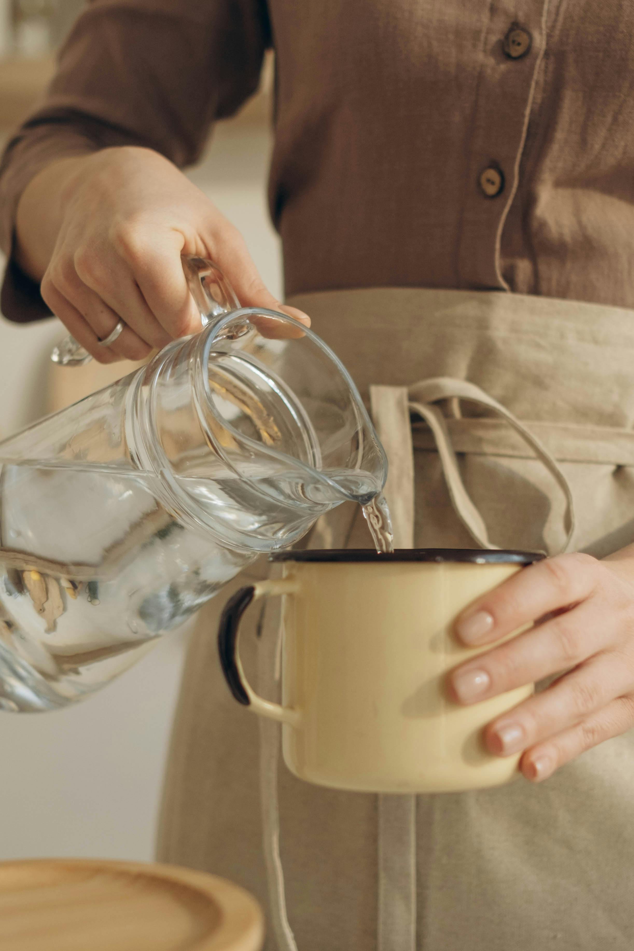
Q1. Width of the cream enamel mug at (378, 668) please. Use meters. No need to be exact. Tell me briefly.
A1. 0.09 metres, roughly.

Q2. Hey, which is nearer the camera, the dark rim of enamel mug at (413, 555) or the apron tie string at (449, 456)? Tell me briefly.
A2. Should be the dark rim of enamel mug.

